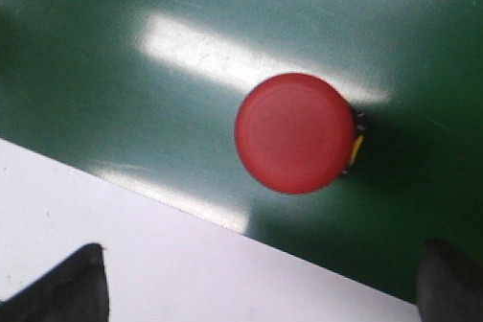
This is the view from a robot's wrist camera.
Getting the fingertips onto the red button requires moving 0.2 inches right, 1.3 inches up and 1.1 inches forward.
